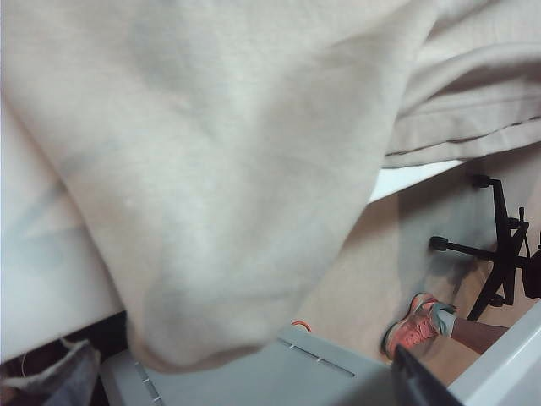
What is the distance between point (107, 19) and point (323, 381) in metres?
0.518

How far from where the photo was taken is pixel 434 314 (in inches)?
57.87

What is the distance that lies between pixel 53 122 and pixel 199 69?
0.172 ft

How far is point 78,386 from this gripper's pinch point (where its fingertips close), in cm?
3.5

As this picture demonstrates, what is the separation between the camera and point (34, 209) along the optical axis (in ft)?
0.381

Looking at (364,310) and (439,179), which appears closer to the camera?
(364,310)

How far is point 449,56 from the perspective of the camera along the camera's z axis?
0.747ft

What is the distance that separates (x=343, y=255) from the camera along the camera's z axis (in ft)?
4.108

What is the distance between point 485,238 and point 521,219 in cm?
23.6

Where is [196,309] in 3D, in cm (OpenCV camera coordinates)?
(-2.4, 3.1, 11.4)

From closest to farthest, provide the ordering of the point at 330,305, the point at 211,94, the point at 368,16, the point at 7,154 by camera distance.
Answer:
1. the point at 7,154
2. the point at 211,94
3. the point at 368,16
4. the point at 330,305

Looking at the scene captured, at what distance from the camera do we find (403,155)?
0.215m

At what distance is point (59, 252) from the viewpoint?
0.400ft

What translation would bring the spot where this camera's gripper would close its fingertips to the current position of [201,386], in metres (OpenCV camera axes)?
(-0.105, 0.236, 0.486)

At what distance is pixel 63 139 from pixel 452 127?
207 millimetres

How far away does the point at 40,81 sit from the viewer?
4.46 inches

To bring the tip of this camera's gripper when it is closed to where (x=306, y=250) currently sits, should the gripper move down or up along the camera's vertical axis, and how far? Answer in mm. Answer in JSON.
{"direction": "up", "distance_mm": 23}

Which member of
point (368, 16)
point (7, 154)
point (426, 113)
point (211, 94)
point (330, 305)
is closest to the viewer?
point (7, 154)

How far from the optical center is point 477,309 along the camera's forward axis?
5.391ft

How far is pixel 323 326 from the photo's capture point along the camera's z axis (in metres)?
1.235

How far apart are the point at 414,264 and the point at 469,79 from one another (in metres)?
1.375

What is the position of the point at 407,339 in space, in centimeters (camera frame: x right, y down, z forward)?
(47.8, 50.1, 142.5)

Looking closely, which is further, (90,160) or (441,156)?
(441,156)

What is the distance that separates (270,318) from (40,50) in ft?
0.349

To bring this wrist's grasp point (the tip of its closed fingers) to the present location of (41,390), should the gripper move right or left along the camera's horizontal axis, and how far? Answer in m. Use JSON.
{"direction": "left", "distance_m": 0.038}

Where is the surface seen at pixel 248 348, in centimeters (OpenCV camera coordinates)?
(-1.0, 4.7, 12.4)
